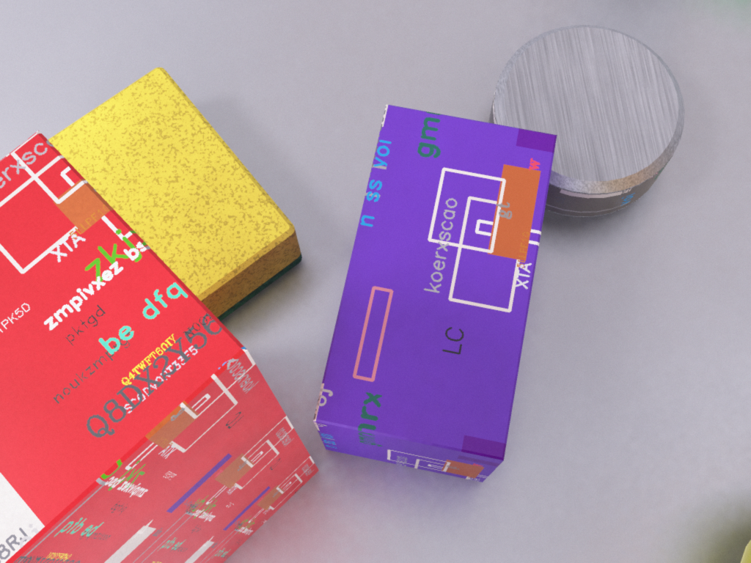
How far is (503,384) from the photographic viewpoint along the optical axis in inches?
12.92

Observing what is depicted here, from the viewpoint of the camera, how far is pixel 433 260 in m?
0.343

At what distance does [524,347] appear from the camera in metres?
0.409

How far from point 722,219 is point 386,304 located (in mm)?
185

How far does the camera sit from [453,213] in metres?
0.349

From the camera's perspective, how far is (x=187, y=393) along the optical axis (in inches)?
7.30

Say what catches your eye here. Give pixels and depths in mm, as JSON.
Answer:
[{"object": "sponge", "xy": [182, 191], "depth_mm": 392}]

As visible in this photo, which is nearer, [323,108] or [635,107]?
[635,107]

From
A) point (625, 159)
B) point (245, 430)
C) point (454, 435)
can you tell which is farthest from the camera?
point (625, 159)

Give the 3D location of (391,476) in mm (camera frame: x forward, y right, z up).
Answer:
(392, 7, -83)

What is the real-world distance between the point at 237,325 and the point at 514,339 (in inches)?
5.45

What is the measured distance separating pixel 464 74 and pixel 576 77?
6.3 cm

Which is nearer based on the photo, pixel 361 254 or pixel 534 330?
pixel 361 254

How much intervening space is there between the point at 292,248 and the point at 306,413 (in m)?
0.073

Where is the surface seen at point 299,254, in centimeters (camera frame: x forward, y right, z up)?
(41.4, -3.4, 1.2)

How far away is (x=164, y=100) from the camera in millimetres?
406

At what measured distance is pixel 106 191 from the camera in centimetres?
39.2

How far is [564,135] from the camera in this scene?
0.403 meters
